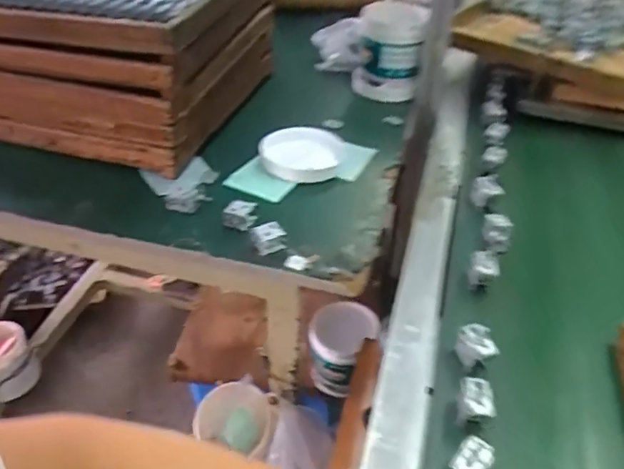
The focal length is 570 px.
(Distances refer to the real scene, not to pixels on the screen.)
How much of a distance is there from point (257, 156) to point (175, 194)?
0.429ft

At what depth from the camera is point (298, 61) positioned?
0.99 meters

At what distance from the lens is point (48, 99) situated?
76.6cm

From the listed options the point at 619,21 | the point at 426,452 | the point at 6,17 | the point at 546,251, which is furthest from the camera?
the point at 619,21

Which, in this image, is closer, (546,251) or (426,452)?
(426,452)

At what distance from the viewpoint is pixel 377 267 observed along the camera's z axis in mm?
1186

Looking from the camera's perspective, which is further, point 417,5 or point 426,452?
point 417,5

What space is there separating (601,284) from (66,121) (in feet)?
2.33

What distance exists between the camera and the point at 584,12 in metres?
0.98

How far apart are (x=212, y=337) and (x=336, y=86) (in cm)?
58.5

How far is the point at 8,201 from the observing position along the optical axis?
2.539 feet

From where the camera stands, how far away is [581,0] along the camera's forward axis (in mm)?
976

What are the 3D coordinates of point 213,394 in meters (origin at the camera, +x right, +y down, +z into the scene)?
(-0.158, 0.255, 0.916)

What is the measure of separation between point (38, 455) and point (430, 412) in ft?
1.23

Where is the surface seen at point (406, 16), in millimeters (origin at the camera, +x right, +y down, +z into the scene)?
(139, -318, 839)

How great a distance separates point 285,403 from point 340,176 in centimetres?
33.8

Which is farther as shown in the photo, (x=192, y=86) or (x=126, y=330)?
(x=126, y=330)

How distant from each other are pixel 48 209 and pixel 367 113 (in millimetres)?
521

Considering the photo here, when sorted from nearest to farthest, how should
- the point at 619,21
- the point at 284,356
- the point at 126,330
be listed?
the point at 284,356 < the point at 619,21 < the point at 126,330

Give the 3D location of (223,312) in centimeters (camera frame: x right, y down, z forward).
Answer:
(-18.5, 16.2, 119.0)

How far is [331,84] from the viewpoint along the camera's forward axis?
100.4cm

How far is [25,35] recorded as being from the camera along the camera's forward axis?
0.66 meters

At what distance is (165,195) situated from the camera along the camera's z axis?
0.76m
